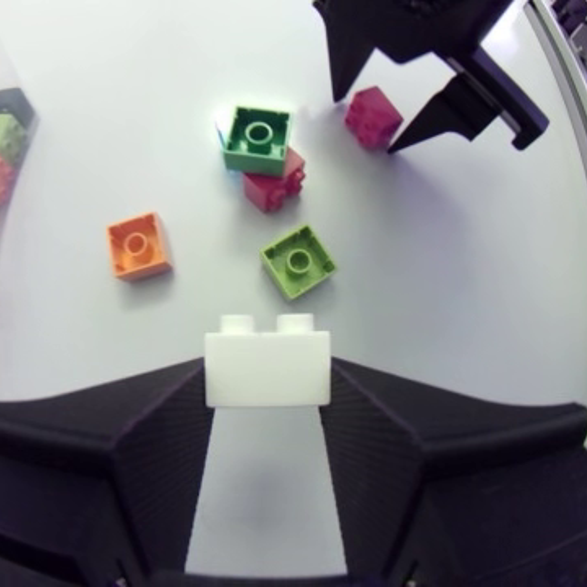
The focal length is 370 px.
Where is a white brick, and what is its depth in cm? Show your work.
Position in the image: (268, 353)
Edge pixels: (206, 362), (330, 359)
Apparent span = √((330 - 206)² + (362 - 359)²) = 124 px
True span ≈ 3.3 cm
Depth = focal length × true span / apparent span = 370 × 3.3 / 124 = 9.8 cm
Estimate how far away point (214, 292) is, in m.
0.22
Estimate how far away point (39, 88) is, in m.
0.25
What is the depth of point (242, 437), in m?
0.20
